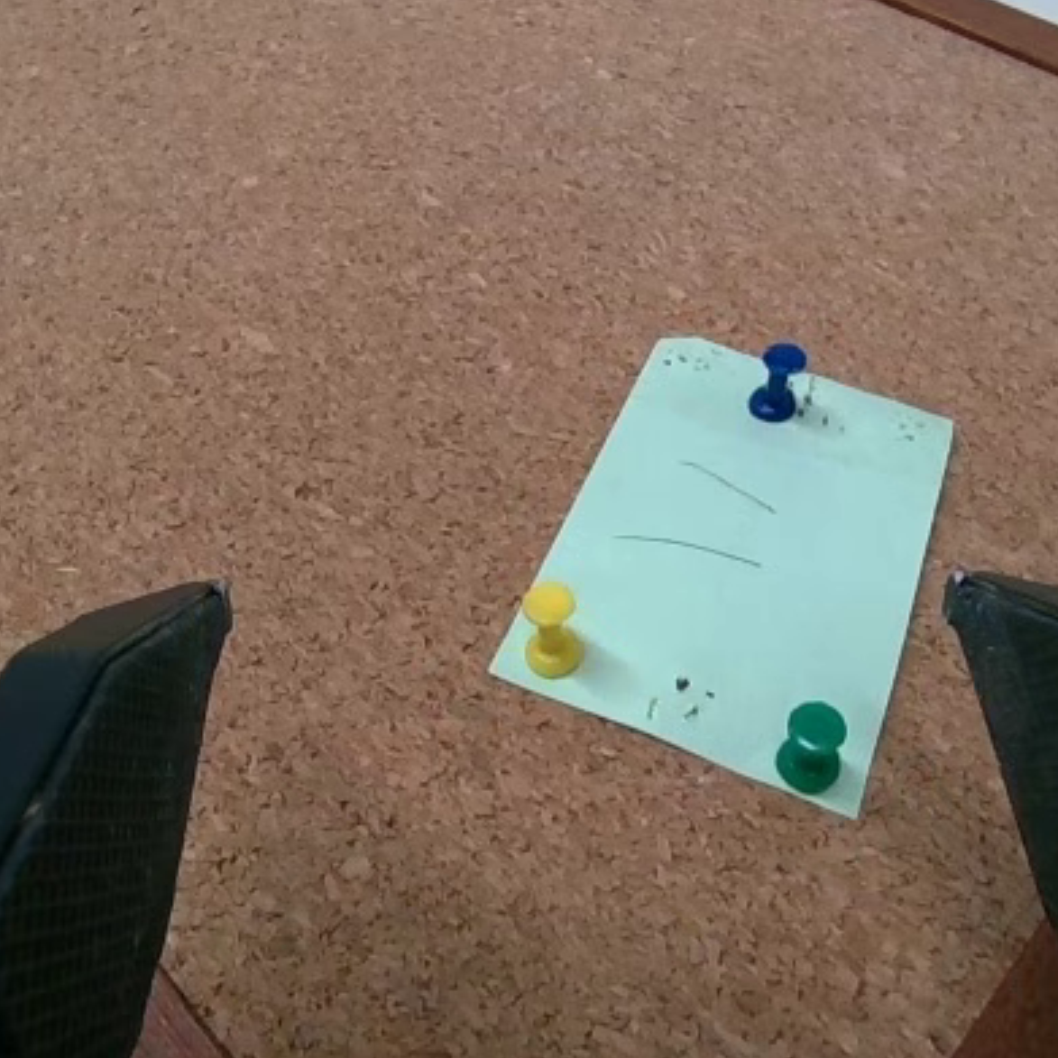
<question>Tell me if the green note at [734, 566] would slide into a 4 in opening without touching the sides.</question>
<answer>Yep.</answer>
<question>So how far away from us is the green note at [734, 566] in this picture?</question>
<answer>About 15.3 cm.</answer>
